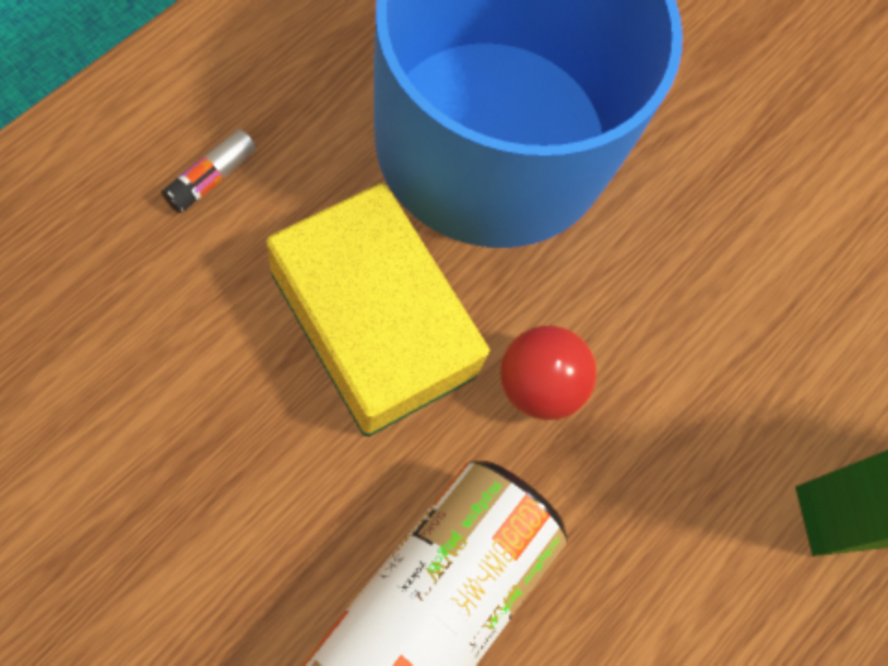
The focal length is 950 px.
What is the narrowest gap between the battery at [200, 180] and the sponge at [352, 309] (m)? 0.05 meters.
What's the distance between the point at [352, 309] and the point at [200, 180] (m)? 0.11 meters.
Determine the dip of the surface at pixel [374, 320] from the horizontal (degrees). 0 degrees.
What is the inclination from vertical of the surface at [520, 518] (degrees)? 81 degrees.
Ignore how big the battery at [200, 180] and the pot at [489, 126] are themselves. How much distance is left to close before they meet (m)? 0.06 meters.
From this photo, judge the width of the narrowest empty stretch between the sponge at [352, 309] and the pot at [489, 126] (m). 0.01 meters.
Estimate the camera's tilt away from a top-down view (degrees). 21 degrees.
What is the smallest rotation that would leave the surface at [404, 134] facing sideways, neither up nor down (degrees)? 2 degrees.
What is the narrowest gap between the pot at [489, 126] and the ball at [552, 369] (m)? 0.05 meters.
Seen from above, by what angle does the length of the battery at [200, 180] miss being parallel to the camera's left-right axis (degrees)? 47 degrees.
